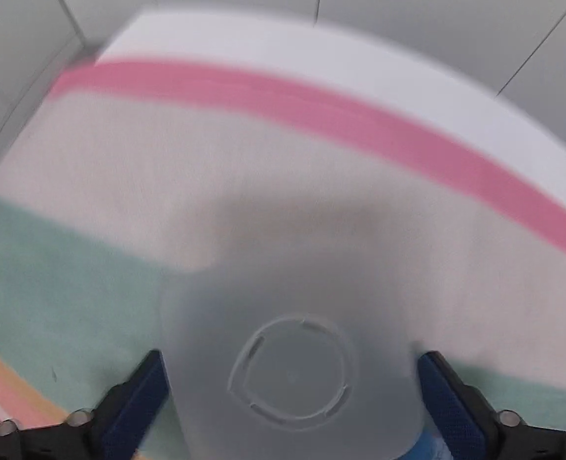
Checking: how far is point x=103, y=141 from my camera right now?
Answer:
About 14.6cm
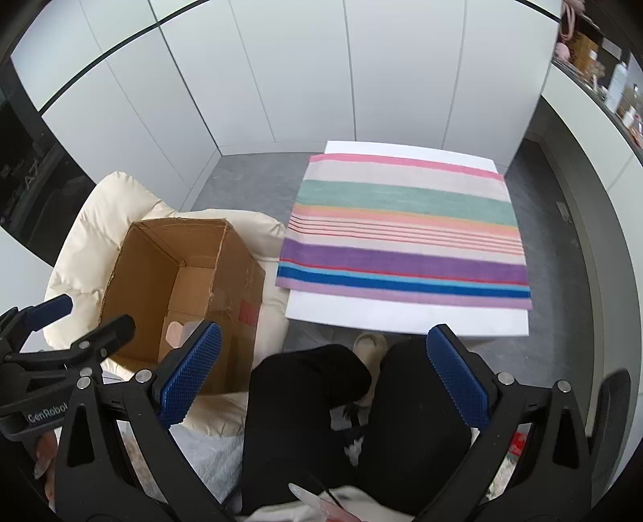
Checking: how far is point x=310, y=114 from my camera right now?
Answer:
About 111.9cm
